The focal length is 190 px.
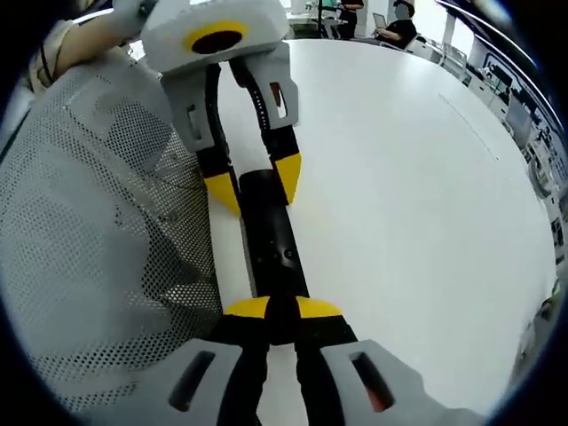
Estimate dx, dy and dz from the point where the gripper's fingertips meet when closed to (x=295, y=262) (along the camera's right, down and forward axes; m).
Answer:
(-0.002, -0.017, 0.016)

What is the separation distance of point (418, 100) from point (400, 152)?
22.0cm

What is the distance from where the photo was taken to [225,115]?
24.6 centimetres

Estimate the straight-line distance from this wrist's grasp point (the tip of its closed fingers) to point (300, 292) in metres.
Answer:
0.008

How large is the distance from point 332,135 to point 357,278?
0.171 metres

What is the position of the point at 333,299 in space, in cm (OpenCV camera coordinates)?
(4.2, 7.2, 14.0)

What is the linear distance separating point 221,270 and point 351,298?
4.50 inches

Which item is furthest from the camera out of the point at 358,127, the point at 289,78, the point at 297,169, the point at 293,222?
the point at 358,127

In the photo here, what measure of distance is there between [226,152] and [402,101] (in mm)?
346

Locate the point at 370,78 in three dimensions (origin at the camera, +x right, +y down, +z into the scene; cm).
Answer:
(19.3, -29.7, 29.8)

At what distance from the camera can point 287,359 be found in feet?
0.388

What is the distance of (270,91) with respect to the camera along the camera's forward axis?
109mm

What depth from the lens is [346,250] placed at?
6.19 inches

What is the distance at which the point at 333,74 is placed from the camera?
30.2 centimetres

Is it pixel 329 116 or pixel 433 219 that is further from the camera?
pixel 329 116

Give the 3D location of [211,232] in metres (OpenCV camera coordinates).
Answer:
(-0.067, 0.019, 0.167)

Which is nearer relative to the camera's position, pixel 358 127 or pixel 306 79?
pixel 358 127

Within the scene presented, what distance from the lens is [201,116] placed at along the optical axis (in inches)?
4.26

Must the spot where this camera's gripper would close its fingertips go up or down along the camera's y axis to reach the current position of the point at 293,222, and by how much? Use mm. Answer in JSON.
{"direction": "up", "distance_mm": 47}

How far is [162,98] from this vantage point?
0.174 meters

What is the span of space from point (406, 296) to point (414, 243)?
0.055m

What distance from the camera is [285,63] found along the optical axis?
3.85 inches

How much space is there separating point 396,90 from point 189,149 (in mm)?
407

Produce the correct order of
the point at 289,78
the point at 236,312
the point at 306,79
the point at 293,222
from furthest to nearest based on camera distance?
the point at 306,79 → the point at 293,222 → the point at 289,78 → the point at 236,312

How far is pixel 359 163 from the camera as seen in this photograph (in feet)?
0.643

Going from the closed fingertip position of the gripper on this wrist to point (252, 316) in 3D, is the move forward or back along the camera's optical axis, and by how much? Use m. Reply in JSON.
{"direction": "back", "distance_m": 0.048}

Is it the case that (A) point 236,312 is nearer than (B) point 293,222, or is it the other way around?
(A) point 236,312
